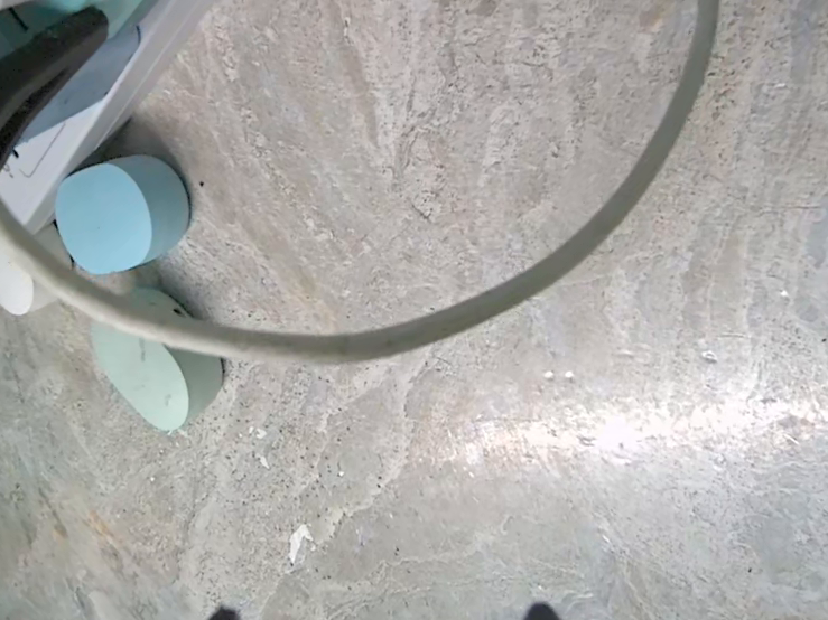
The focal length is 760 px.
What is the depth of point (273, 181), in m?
0.281
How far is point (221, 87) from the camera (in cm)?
28.4
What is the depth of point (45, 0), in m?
0.203
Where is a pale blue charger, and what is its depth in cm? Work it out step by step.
Position in the image: (124, 200)
Edge pixels: (108, 163), (140, 265)
Apparent span = √((140 - 108)² + (265 - 163)²) = 107 px
True span ≈ 3.9 cm
Distance from the camera = focal length × true span / apparent span = 760 × 3.9 / 107 = 27.7 cm
